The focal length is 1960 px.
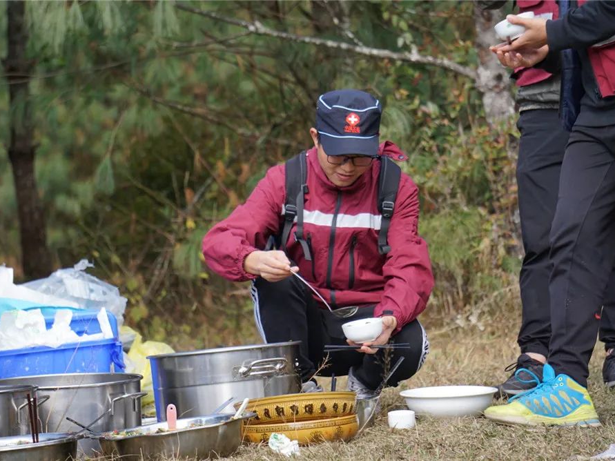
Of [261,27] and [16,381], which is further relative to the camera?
[261,27]

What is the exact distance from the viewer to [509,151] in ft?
37.9

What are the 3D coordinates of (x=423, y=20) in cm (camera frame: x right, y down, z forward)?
(80, -145, 1350)

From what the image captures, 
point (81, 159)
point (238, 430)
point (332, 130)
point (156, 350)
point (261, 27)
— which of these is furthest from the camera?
point (81, 159)

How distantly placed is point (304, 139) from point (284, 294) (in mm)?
7126

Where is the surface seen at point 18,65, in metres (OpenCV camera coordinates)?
(-2.13, -1.22, 14.39)

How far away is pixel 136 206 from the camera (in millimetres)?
16586

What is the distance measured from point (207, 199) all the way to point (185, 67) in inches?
48.3

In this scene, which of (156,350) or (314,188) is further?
(156,350)

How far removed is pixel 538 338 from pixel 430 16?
6.18 m

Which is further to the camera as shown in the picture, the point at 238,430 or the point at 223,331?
the point at 223,331

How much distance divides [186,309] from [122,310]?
5434 millimetres

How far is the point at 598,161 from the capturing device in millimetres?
5951

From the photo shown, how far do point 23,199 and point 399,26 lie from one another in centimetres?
419

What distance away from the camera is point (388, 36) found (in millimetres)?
13113

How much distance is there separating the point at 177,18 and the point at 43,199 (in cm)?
507

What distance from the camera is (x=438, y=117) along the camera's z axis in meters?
12.4

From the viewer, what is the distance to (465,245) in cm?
1180

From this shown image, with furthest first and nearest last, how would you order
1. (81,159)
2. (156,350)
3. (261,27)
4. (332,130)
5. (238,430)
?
(81,159), (261,27), (156,350), (332,130), (238,430)

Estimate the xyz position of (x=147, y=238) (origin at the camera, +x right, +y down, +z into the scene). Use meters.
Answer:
(-1.35, 0.07, 16.51)

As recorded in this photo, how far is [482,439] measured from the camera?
5.77 meters

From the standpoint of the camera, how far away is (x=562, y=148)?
719cm

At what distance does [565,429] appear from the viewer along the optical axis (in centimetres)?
582
